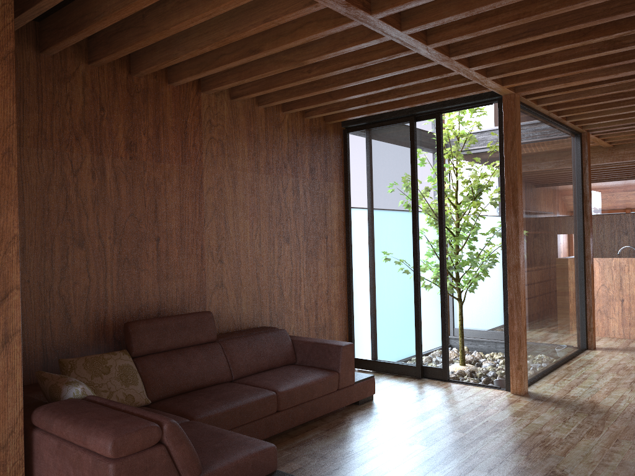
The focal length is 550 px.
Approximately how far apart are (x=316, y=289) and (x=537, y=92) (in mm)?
2397

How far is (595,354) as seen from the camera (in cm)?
554

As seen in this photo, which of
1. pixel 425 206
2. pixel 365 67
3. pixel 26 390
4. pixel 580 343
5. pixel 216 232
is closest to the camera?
pixel 26 390

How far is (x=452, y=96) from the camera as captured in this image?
422 cm

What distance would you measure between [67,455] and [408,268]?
3296 millimetres

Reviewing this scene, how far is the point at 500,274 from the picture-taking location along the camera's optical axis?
6.42m

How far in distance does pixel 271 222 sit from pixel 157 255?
42.8 inches

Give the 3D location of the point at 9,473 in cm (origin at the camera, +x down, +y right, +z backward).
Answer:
(90, -122, -212)

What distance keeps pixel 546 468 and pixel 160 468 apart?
1.96 metres

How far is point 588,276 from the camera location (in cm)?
581

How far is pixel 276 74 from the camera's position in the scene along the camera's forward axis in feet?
12.6

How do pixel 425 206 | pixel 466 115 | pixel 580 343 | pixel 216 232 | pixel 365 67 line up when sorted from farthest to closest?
pixel 466 115
pixel 580 343
pixel 425 206
pixel 216 232
pixel 365 67

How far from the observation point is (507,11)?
2.82 metres

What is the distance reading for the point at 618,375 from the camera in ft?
15.3

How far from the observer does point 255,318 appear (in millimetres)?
4290

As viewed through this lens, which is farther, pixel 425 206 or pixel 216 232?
pixel 425 206

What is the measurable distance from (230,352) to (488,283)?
12.6 ft

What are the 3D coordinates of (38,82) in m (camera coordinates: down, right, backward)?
(-0.88, -1.60, -3.06)

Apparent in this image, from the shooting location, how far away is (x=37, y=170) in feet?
9.97

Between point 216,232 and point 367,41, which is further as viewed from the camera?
point 216,232

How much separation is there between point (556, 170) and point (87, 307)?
4224mm

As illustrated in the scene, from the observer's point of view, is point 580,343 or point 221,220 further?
point 580,343

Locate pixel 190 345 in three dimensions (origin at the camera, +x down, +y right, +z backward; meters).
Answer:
(0.67, -0.87, -3.52)
